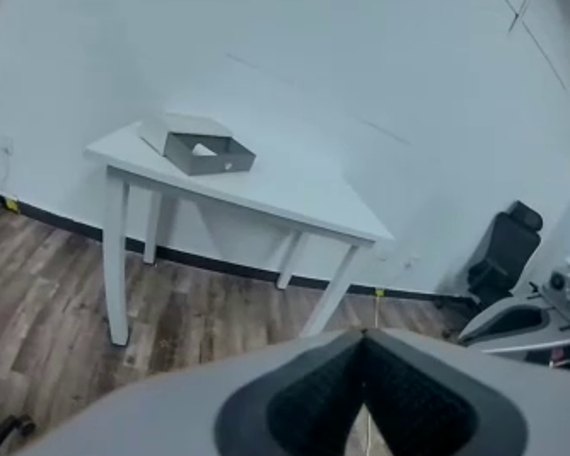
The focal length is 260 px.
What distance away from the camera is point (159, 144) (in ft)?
2.176

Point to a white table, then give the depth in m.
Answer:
[292, 207], 0.706 m

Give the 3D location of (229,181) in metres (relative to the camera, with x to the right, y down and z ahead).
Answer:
(-0.148, -0.119, 0.687)

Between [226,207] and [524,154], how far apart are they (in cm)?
203.7

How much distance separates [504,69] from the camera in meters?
0.990

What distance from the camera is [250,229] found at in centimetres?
136.3

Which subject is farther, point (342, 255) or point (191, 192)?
point (342, 255)

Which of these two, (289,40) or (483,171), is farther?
(483,171)

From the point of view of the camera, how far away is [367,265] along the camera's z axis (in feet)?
5.340

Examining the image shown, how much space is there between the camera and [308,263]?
1527 millimetres

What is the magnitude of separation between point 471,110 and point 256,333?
5.512ft

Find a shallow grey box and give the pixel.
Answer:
(209,151)

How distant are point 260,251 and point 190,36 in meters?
1.065

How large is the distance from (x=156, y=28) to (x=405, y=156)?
1.303 meters

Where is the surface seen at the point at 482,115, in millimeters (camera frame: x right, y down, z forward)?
(1137, -676, 1134)

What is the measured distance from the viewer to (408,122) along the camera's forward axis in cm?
113.7

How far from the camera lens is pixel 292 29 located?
0.898 m

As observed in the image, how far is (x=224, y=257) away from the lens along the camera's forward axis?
4.680 feet
